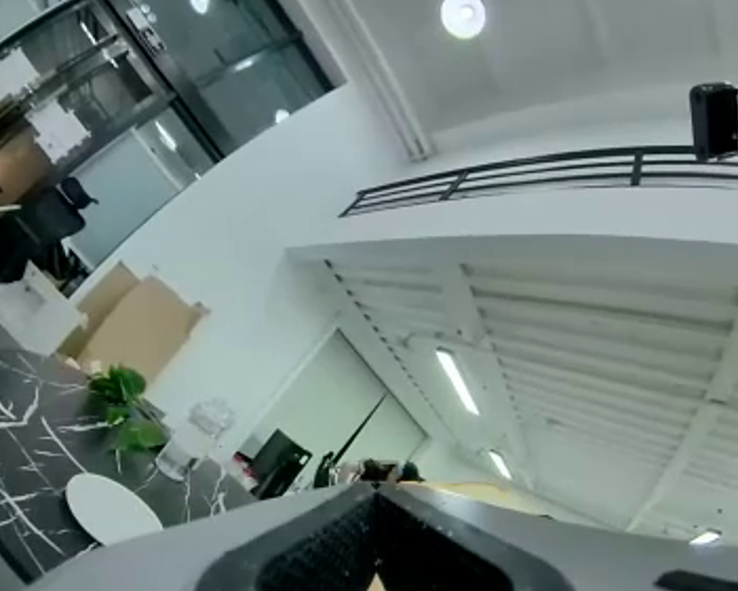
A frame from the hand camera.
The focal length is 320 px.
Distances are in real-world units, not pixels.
Q: What's the length of the vector from the spot at pixel (610, 218) to the spot at pixel (576, 66)? Answer in a sentence.
A: I get 2.92 m.
Q: The spot at pixel (591, 311) is how far from the camera? Answer in a sentence.
A: The spot at pixel (591, 311) sits about 1.99 m away.
Q: The spot at pixel (192, 157) vs the spot at pixel (104, 199), which is nearer the lens? Answer in a sentence.
A: The spot at pixel (104, 199) is closest.
Q: Along the viewing direction, how far away is the spot at pixel (610, 218)? Answer in a sentence.
A: The depth is 1.35 m.
Q: In this picture, how far from the camera is the spot at pixel (576, 66)? Tell me briefly.
A: Roughly 2.86 m.
Q: Which is closer to the camera if you compare the spot at pixel (275, 191) and the spot at pixel (500, 427)? Tell me briefly.
A: The spot at pixel (275, 191), by the look of it.
Q: I'm wondering how far the spot at pixel (500, 427) is from the spot at pixel (104, 199). Tell me briefly.
A: roughly 5.48 m
Q: Taking depth into account, what's the distance between the spot at pixel (192, 157) and the spot at pixel (275, 191)? Answer in a sentence.
A: I get 0.99 m.
